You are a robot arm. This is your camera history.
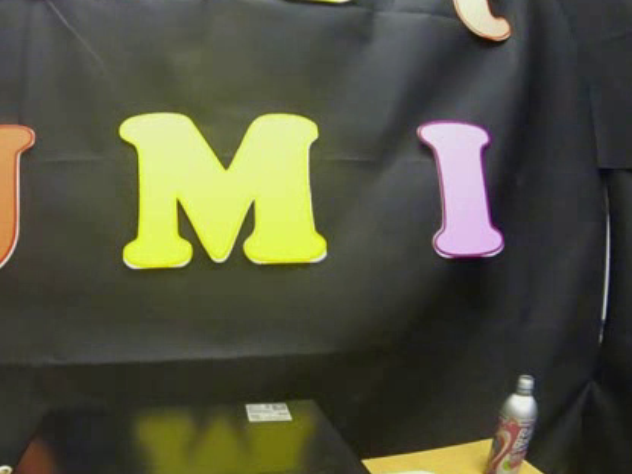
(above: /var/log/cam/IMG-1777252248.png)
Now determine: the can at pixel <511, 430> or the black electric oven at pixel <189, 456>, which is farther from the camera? the can
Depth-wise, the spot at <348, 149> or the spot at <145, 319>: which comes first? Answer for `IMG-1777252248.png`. I'd say the spot at <145, 319>.
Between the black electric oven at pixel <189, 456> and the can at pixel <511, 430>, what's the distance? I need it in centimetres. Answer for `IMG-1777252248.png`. 47.1 centimeters
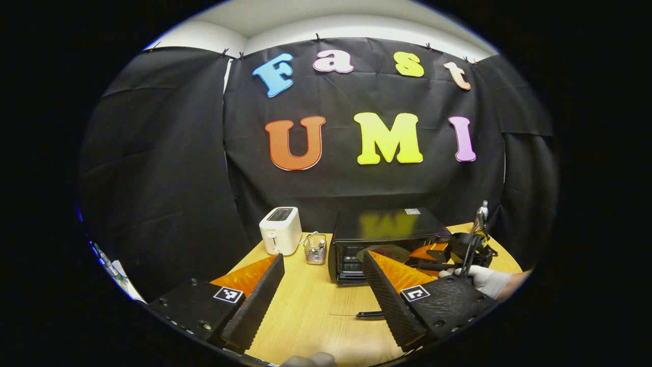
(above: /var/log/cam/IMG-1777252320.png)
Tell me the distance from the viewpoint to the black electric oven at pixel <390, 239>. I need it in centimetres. Roughly 33.5 centimeters.
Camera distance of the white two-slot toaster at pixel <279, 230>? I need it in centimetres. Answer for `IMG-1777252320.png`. 50.9 centimeters.
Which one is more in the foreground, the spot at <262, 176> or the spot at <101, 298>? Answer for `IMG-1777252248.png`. The spot at <101, 298> sits closer.
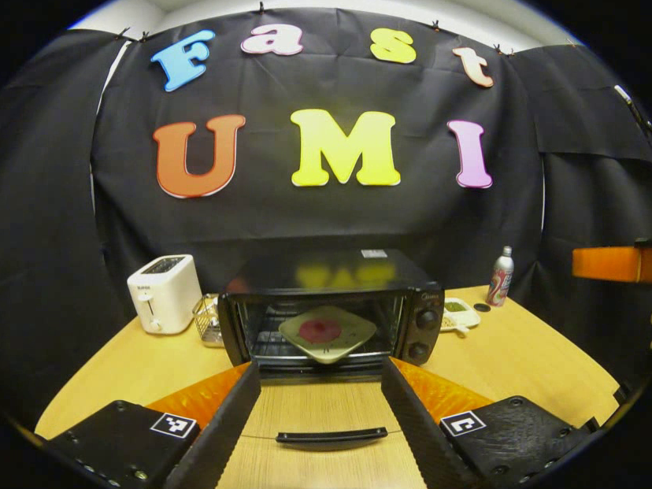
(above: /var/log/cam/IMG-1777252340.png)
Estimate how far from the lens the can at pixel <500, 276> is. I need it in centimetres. Close to 53.6 centimeters.
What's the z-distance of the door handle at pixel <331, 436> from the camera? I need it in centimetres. 21.8 centimeters.
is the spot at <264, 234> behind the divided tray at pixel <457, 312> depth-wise Yes
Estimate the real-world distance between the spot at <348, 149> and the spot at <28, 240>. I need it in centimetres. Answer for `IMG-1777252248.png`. 55.0 centimeters or so.
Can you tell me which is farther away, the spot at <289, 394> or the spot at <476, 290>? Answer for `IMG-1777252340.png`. The spot at <476, 290> is the more distant one.
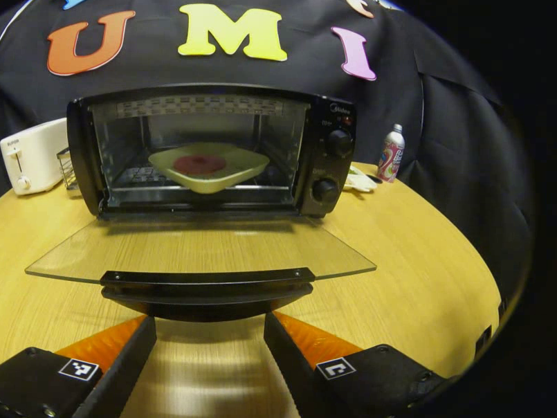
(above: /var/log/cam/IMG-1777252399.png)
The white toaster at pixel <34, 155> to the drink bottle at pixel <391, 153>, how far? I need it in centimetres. Approximately 79.5 centimeters.
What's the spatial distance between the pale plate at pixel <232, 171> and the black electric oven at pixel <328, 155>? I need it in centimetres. The distance is about 11.9 centimeters.
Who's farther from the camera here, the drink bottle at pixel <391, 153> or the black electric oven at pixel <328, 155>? That would be the drink bottle.
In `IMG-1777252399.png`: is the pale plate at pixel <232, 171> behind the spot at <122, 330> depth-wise Yes
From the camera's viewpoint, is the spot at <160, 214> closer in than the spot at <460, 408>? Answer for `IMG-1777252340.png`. No
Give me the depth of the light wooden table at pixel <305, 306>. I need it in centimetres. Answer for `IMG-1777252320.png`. 31.6 centimeters from the camera.
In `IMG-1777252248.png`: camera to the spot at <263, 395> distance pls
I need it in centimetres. The spot at <263, 395> sits about 72.9 centimeters away.
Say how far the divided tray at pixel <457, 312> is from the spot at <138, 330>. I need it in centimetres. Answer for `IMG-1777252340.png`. Roughly 76.8 centimeters in a straight line.
